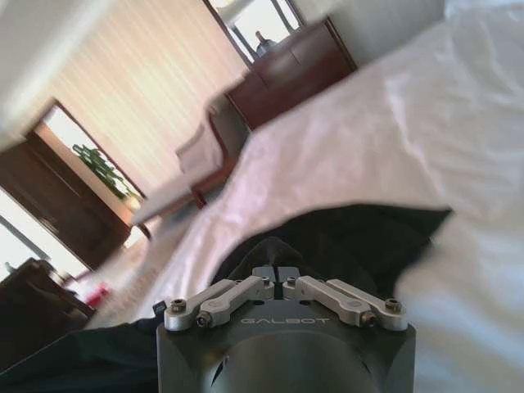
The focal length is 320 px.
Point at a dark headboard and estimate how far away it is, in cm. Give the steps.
Pixel: (309, 60)
Edge pixels: (234, 105), (341, 42)
Size in the image = √((341 - 234)² + (105 - 42)²) = 124 px
True size ≈ 112.5 cm
Distance from the camera = focal length × true size / size in the image = 320 × 112.5 / 124 = 290.3 cm
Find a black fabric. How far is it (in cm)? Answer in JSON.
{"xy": [361, 245], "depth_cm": 47.8}
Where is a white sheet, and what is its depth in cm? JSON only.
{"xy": [422, 130], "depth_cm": 64.1}
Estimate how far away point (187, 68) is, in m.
3.566
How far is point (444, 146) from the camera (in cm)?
56.1
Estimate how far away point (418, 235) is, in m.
0.427
